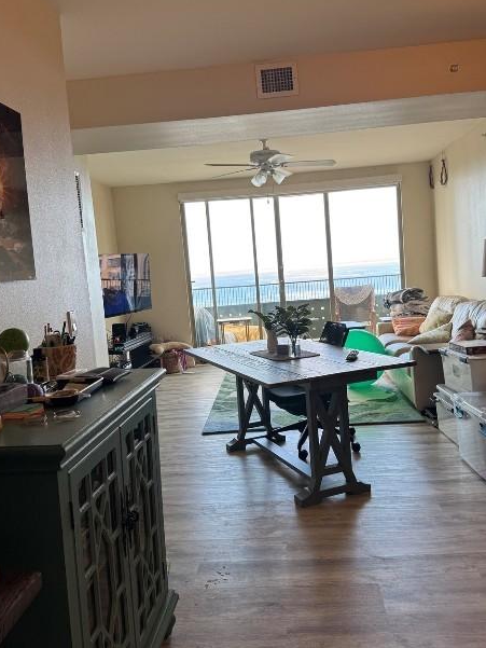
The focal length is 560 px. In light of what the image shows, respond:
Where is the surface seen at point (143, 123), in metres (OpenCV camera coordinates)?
(-0.64, -1.29, 3.61)

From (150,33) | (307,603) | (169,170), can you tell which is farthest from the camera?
(169,170)

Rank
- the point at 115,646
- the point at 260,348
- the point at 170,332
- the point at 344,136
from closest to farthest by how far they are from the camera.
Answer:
the point at 115,646, the point at 260,348, the point at 344,136, the point at 170,332

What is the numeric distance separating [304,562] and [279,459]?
134cm

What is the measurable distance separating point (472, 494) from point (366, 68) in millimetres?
2644

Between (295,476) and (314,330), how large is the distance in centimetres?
549

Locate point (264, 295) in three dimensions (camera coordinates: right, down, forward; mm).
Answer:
(345, -448, 8905)

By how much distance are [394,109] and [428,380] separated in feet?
7.67

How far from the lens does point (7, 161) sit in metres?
2.03

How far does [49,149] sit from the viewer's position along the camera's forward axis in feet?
8.02

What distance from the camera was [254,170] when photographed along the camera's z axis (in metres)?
7.81

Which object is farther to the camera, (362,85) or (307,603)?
(362,85)

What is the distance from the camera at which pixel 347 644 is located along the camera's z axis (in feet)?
6.70

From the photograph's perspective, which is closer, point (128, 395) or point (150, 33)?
point (128, 395)

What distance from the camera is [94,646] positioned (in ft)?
4.81

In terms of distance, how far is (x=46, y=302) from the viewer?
234 centimetres

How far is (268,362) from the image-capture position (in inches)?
157

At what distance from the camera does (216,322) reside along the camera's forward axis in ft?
29.6

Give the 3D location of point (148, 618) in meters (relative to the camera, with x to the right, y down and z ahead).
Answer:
(-0.32, 0.99, 1.94)

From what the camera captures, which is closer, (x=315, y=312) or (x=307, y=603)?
(x=307, y=603)

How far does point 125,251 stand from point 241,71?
18.5 feet

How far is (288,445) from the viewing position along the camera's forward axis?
4360mm

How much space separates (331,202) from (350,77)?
5109 millimetres
